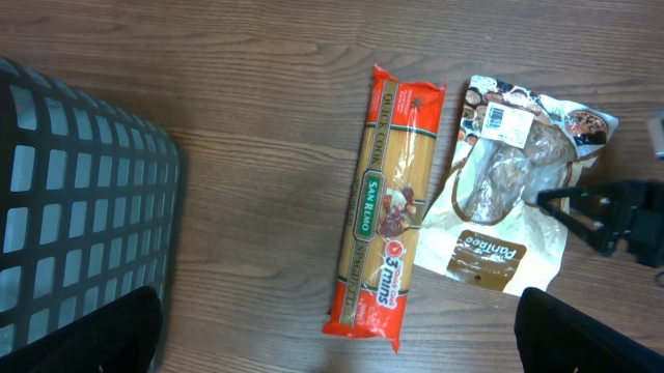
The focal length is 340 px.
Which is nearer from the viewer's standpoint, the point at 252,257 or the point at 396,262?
the point at 396,262

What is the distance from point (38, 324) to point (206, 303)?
0.736ft

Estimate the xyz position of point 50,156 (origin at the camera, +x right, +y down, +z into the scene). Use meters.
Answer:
(-0.179, -0.019, 0.211)

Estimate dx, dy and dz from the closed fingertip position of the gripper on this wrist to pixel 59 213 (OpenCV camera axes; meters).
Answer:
(-0.183, -0.016, 0.129)

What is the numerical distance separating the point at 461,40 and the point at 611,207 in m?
0.24

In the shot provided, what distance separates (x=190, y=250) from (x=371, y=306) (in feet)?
0.80

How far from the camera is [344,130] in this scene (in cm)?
41.2

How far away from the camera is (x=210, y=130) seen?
1.414 ft

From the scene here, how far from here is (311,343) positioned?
1.383 ft

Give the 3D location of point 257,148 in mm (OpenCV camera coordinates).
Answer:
(-96, -49, 424)

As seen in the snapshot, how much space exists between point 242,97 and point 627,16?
1.492ft

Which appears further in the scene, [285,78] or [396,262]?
[285,78]

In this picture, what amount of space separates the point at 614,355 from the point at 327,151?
1.201 ft

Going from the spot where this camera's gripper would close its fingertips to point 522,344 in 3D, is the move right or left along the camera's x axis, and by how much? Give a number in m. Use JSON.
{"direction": "right", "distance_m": 0.052}

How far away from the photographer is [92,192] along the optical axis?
25.2 cm

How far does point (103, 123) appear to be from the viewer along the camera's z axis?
0.26 m

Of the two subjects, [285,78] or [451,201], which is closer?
[451,201]

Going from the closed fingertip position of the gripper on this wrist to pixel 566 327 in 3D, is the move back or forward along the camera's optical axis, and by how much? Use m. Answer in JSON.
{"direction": "back", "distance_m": 0.022}

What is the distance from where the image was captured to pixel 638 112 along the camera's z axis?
0.38m

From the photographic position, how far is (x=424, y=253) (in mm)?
396

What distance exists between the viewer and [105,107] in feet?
0.92

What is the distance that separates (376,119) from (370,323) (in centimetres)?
22.7

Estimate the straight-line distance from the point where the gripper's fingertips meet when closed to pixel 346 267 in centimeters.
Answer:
30.0

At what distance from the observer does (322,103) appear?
41.4 cm

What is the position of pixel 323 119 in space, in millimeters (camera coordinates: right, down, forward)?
(-13, -84, 415)
